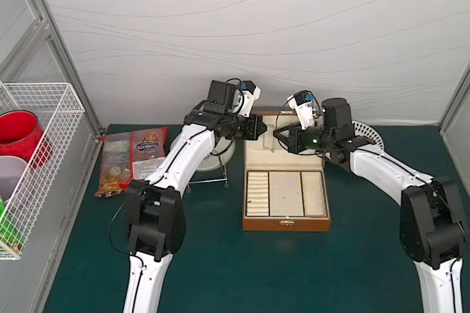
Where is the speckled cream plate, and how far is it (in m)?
(222, 151), 0.904 m
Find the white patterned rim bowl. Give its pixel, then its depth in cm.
(360, 129), 120.1 cm
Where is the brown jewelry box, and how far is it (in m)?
(285, 191), 0.999 m
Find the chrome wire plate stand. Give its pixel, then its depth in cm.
(225, 179), 106.8 cm
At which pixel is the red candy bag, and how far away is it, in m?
(127, 157), 1.095 m
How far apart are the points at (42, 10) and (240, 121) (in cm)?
57.1
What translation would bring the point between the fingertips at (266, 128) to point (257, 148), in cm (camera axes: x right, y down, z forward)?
-2.4, 5.2, 4.2
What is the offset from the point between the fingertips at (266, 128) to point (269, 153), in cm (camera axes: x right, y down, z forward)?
1.0, 6.7, 5.0
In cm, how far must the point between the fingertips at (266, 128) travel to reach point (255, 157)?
9.9
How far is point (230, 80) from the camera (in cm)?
89.9
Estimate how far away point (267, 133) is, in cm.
100.5
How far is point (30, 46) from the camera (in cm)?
86.5
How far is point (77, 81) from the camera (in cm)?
109.0
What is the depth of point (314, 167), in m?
1.053
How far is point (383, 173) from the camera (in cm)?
67.7
